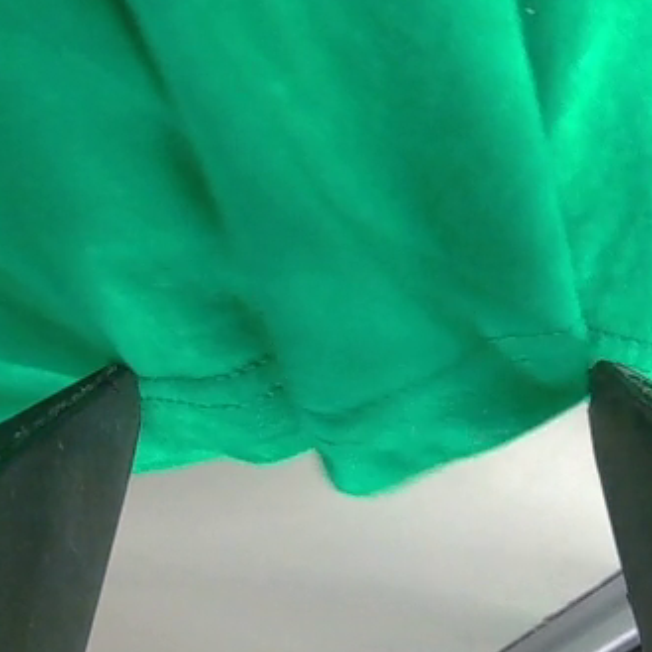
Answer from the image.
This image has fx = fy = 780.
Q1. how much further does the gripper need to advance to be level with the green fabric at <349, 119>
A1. 0.018m

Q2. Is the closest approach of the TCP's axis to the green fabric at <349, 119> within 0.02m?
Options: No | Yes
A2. No

